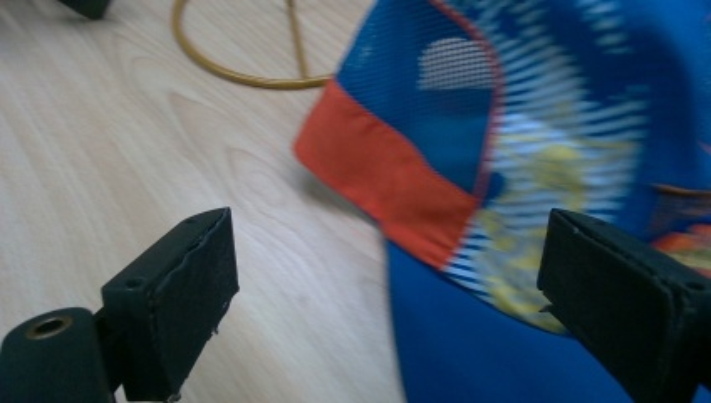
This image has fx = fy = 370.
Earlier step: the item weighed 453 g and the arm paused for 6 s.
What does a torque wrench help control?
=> How tightly a fastener is turned
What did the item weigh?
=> The item weighed 453 g.
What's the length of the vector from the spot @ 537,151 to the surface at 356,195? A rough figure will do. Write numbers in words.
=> Eight centimetres.
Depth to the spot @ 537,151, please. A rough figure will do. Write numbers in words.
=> Twelve centimetres.
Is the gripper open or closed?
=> The gripper is open.
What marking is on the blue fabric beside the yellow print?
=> White stripes
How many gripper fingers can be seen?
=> Two gripper fingers can be seen.
